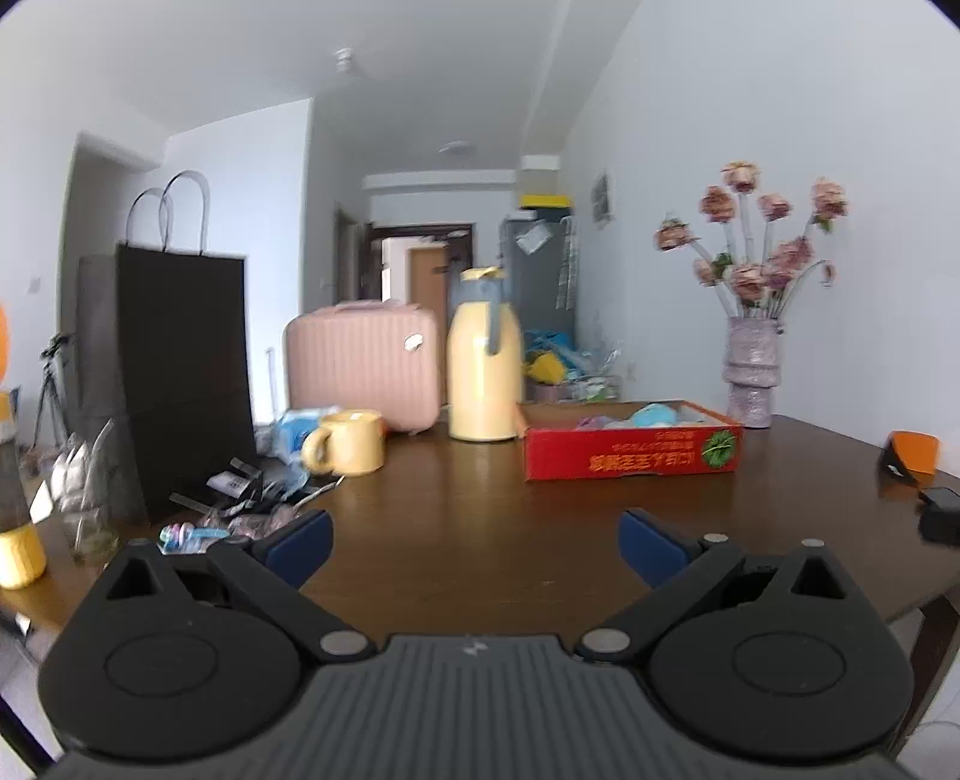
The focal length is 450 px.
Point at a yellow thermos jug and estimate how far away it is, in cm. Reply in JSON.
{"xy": [483, 360], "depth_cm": 78.9}
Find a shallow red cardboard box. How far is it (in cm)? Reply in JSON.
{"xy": [633, 456], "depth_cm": 58.3}
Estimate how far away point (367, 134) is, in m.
3.390
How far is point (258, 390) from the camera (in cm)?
293.0
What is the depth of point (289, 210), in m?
2.745
